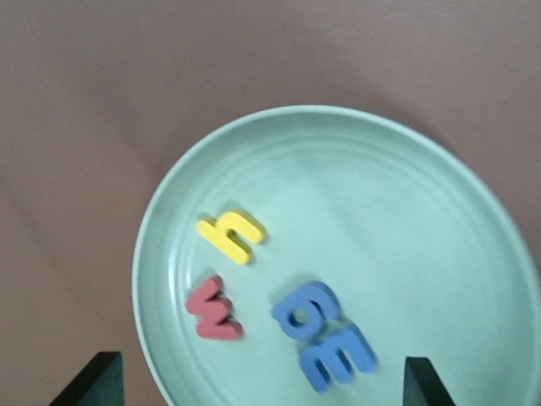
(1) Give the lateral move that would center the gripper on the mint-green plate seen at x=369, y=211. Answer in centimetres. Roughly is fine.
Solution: right by 5
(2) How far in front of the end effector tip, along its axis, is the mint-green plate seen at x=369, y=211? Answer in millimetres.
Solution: 70
